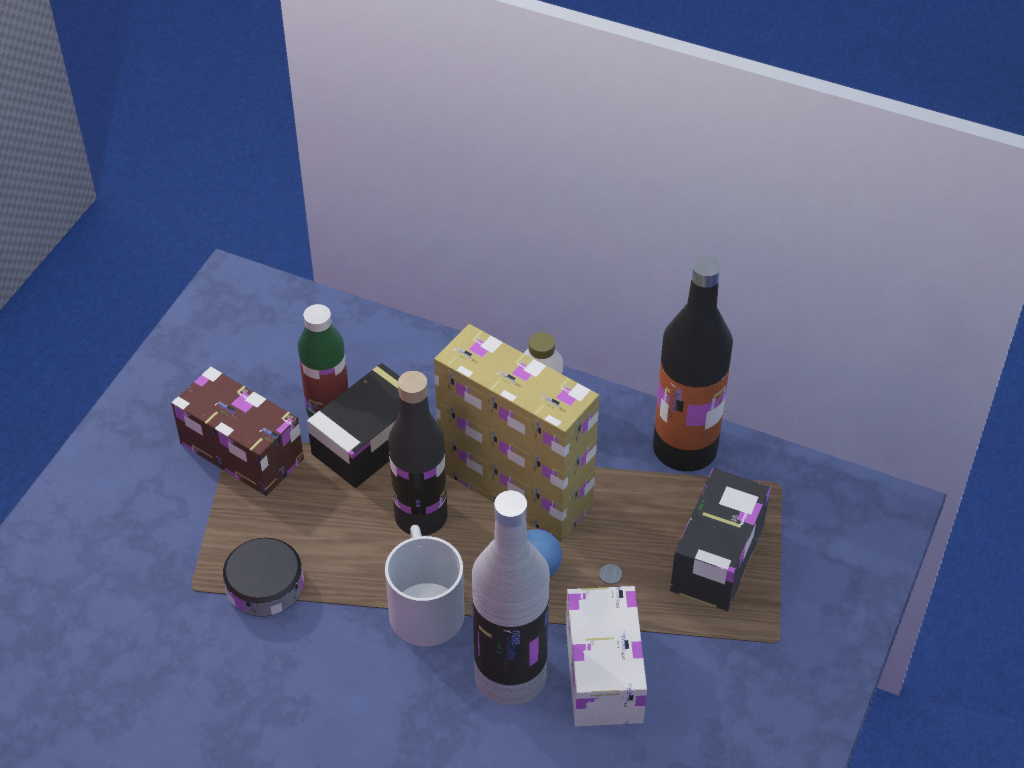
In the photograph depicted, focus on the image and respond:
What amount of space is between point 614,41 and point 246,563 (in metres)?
0.735

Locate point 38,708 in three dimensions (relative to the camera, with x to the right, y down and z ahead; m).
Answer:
(-0.493, 0.338, 1.878)

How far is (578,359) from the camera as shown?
2548 mm

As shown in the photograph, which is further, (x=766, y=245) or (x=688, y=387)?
(x=766, y=245)

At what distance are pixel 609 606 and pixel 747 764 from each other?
212 mm

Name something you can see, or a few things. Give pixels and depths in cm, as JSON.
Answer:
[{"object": "box", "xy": [357, 426], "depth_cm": 204.0}]

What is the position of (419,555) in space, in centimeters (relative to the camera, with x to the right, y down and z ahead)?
(-9.9, 18.4, 193.2)

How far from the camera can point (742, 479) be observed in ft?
6.485

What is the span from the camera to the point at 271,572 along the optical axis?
76.57 inches

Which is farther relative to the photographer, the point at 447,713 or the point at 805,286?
the point at 805,286

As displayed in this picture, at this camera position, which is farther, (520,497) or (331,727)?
(331,727)

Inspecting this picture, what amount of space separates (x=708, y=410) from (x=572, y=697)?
1.170ft

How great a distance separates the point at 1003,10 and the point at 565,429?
7.991 feet

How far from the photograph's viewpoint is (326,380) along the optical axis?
2066 millimetres

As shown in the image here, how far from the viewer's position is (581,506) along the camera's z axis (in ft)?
6.606

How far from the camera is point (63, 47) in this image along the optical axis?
3826 millimetres

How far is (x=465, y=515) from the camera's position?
2038 mm

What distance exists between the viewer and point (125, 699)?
1.885m
